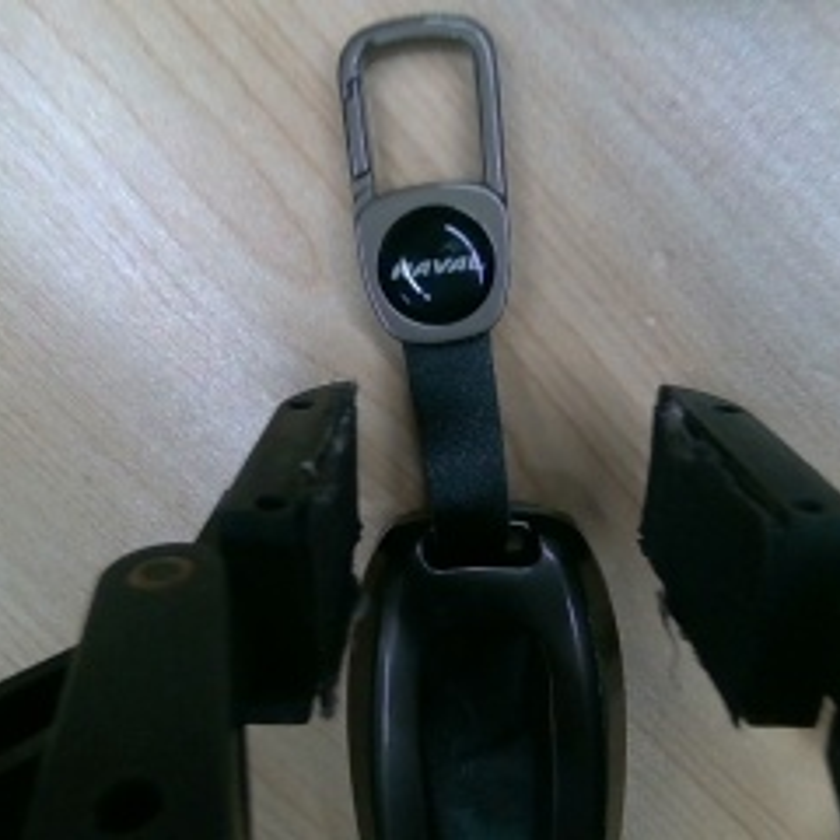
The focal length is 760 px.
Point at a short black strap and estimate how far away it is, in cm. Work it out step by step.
Position in the image: (453, 376)
Opposite edges: (447, 346), (475, 561)
Size in pixels = √((475 − 447)² + (561 − 346)²) = 217 px
Actual size ≈ 2.6 cm
Depth = focal length × actual size ÷ size in pixels = 760 × 2.6 ÷ 217 = 9.1 cm
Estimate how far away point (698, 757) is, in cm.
12.8
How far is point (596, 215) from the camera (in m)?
0.109
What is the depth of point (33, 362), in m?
0.115
